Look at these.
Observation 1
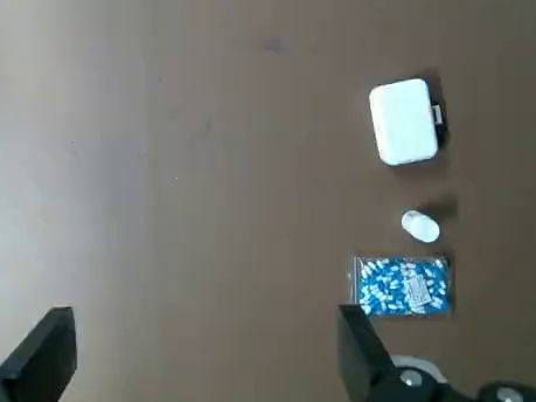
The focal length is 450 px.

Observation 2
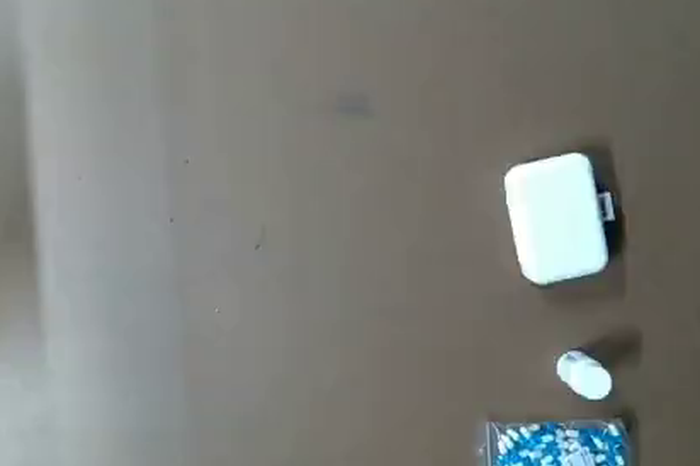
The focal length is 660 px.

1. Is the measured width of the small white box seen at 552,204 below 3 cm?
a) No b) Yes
a
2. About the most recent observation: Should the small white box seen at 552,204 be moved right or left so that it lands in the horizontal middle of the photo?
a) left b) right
a
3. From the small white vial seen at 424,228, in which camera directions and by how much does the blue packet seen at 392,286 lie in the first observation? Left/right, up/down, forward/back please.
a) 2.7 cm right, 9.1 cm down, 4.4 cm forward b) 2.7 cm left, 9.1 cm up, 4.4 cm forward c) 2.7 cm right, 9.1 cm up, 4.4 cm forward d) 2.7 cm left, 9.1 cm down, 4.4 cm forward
d
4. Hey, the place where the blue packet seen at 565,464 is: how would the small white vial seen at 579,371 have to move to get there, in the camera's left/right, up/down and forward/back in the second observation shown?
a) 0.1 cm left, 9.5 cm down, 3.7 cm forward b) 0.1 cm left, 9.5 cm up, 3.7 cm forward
a
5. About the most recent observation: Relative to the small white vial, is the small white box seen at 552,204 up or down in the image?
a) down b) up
b
